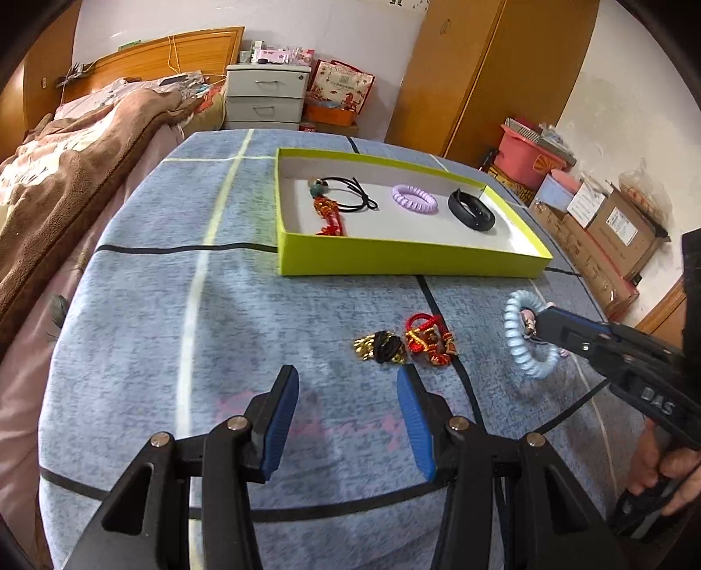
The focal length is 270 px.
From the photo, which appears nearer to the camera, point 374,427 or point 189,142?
point 374,427

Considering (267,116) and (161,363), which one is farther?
(267,116)

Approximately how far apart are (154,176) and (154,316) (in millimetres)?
197

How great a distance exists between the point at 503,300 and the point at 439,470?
0.192 meters

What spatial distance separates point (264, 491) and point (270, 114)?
55.13 inches

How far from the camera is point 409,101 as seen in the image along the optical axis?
121.6 centimetres

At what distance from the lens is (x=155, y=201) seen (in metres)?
0.188

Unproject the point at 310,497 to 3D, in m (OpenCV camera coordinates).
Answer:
(-0.015, 0.084, 0.093)

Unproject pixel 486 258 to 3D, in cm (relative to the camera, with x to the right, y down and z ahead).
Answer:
(11.4, -3.6, 19.7)

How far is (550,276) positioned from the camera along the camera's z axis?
26.6 cm

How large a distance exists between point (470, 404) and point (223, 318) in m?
0.150

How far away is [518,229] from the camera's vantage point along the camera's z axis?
27.2cm

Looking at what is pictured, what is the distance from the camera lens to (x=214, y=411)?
10.7cm

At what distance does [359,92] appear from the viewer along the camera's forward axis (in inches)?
48.35

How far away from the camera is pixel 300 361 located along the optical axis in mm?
137

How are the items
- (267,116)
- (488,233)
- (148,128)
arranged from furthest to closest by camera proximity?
1. (267,116)
2. (148,128)
3. (488,233)

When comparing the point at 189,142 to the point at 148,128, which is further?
the point at 148,128

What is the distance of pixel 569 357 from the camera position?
0.610 ft

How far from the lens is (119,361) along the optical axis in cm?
10.4

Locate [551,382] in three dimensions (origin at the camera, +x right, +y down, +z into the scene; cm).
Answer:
(16.4, 6.5, 16.3)

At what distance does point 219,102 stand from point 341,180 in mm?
1183

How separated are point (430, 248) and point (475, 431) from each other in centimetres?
12.9

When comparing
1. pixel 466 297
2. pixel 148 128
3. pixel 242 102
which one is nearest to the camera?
pixel 466 297
